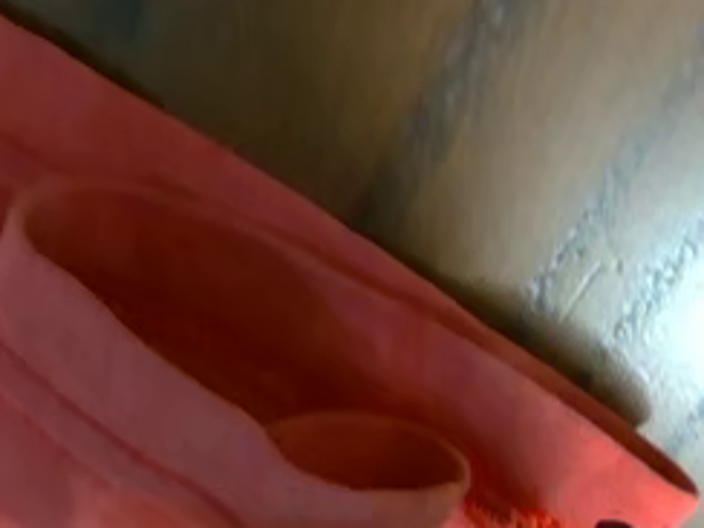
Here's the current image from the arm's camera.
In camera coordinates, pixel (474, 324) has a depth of 11.1 centimeters.
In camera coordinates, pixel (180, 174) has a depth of 11.2 centimeters.
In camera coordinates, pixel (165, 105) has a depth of 11.3 centimeters.
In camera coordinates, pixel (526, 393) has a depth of 10.6 centimeters.
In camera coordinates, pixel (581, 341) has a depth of 12.1 centimeters.
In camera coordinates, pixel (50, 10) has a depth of 10.9 centimeters.
